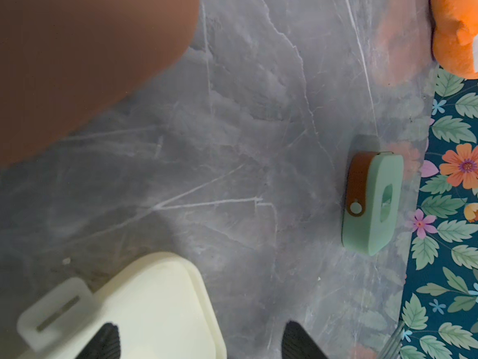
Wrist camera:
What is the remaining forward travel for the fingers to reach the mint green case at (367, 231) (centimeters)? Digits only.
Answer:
17.6
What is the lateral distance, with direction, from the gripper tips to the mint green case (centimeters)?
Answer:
right 17.3
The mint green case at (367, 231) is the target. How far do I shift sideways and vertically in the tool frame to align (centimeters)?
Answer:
right 17.3, down 8.9
